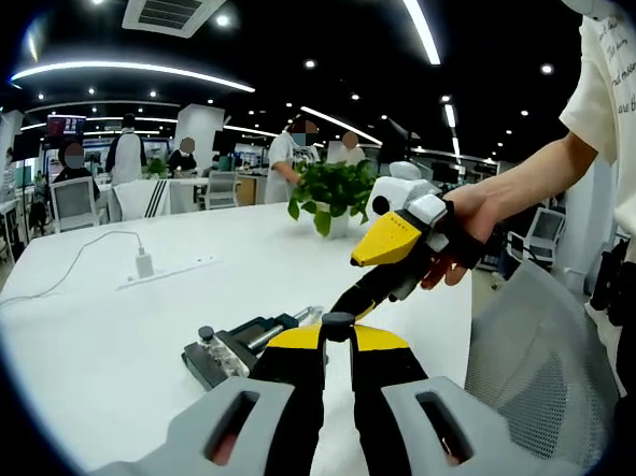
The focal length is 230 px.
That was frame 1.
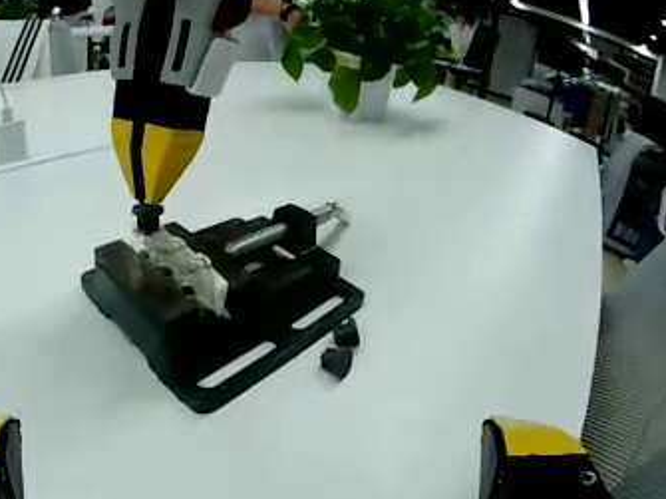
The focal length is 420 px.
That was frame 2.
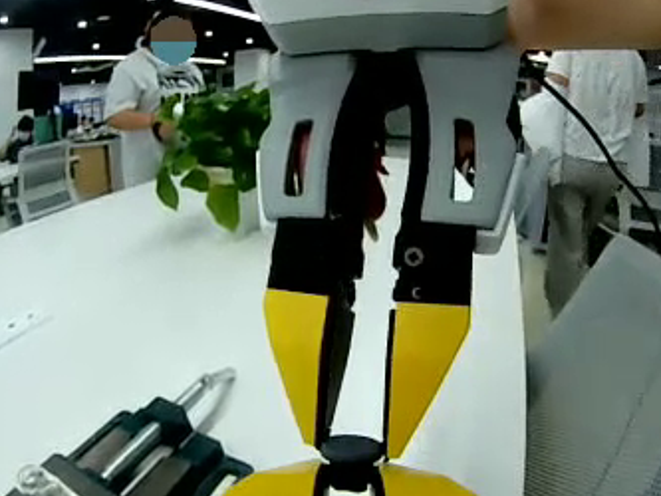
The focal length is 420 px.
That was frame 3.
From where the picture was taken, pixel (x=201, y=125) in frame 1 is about 445.6 cm away.
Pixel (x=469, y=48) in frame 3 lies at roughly 11.7 cm from the camera.
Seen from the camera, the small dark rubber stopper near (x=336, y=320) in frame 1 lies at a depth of 11.5 cm.
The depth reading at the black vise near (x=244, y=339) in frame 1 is 25.7 cm.
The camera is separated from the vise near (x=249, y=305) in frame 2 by 22.5 cm.
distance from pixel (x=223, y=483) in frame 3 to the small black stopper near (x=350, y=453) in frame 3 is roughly 18.5 cm
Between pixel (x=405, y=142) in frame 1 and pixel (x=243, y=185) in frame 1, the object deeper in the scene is pixel (x=243, y=185) in frame 1.
